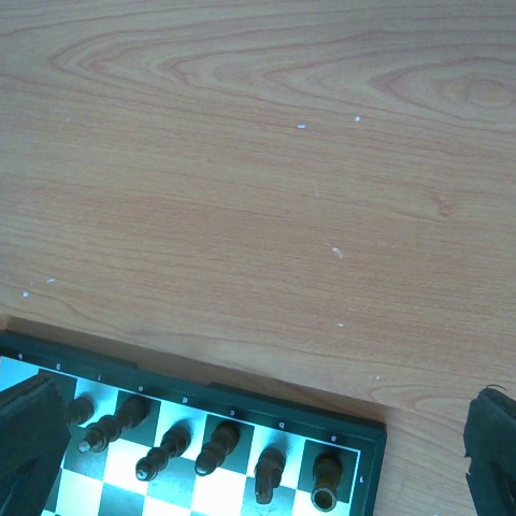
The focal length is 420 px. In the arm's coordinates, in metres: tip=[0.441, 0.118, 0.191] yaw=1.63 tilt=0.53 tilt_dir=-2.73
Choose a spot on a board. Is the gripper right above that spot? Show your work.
Board: pixel (99, 484)
Going straight down, the gripper lands at: (326, 323)
Offset right in the image ≈ -0.149 m
Offset up in the image ≈ -0.109 m
Image right, in the arm's axes = (cos(yaw), sin(yaw)) = (cos(1.63), sin(1.63)) = (-0.059, 0.998)
Image up, in the arm's axes = (-sin(yaw), cos(yaw)) = (-0.998, -0.059)
Move = offset right * image right + offset up * image up = -0.149 * (-0.059, 0.998) + (-0.109) * (-0.998, -0.059) = (0.118, -0.142) m
New position = tip + move = (0.441, 0.118) + (0.118, -0.142) = (0.559, -0.024) m
Distance to move = sqrt(0.118^2 + (-0.142)^2) = 0.185 m
Lined up (within 0.02 m)? 0.185 >= 0.02, so no
